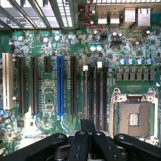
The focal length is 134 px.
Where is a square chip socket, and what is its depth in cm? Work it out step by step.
Pixel: (134, 119)
Edge pixels: (112, 113), (157, 114)
Size in pixels = √((157 − 112)² + (114 − 113)²) = 45 px
True size ≈ 7.2 cm
Distance = focal length × true size / size in pixels = 134 × 7.2 / 45 = 21.4 cm
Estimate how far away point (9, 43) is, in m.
0.200
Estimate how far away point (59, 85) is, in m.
0.207
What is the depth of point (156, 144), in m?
0.211
